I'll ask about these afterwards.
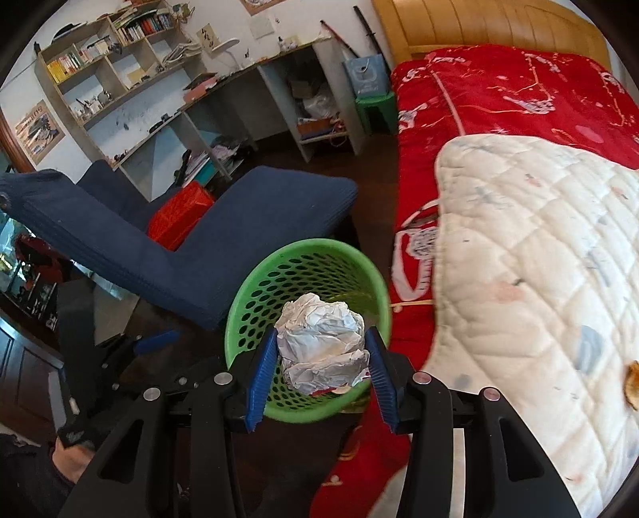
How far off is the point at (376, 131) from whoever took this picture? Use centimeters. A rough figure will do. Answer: 145
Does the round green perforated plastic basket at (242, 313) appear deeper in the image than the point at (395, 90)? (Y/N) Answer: N
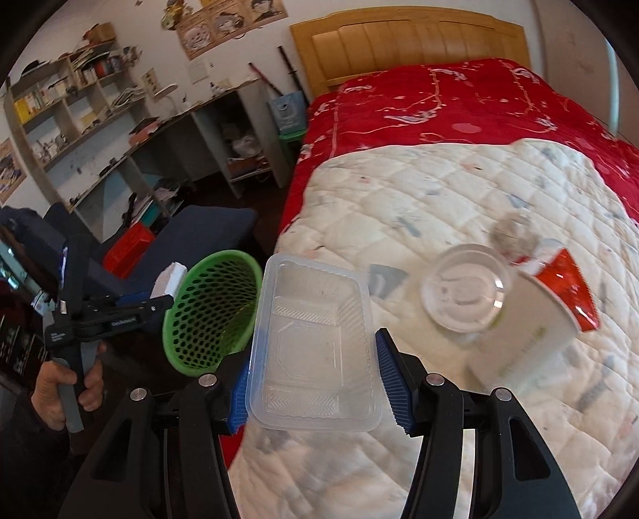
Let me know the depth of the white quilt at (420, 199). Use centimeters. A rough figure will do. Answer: 33
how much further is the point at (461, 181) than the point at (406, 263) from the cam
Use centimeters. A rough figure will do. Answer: 8
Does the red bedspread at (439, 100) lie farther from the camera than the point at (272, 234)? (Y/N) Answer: N
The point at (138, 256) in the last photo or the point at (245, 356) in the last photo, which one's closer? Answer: point at (245, 356) in the last photo
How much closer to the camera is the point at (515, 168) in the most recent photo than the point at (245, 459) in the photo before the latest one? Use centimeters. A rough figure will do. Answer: 28
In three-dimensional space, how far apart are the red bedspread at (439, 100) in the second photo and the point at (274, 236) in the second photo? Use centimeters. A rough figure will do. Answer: 104
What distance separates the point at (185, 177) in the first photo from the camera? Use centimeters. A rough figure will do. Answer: 148
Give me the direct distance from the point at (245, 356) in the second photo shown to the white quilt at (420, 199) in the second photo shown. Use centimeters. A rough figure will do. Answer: 33
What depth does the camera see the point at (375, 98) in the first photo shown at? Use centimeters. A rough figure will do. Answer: 122
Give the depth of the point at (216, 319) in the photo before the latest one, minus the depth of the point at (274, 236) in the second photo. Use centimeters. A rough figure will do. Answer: -87
